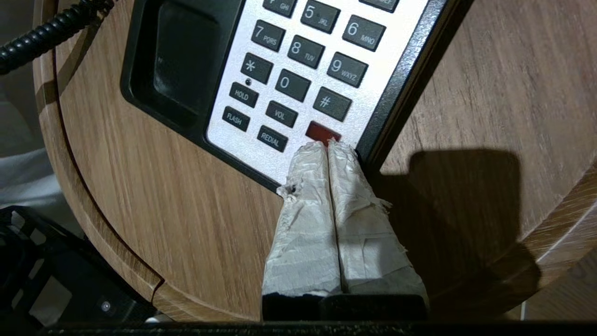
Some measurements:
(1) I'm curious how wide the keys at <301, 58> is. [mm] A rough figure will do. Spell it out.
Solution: Ten millimetres.
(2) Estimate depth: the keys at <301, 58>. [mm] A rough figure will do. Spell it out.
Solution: One hundred thirty-three millimetres.
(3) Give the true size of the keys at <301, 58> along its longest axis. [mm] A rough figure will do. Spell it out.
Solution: Fifteen millimetres.
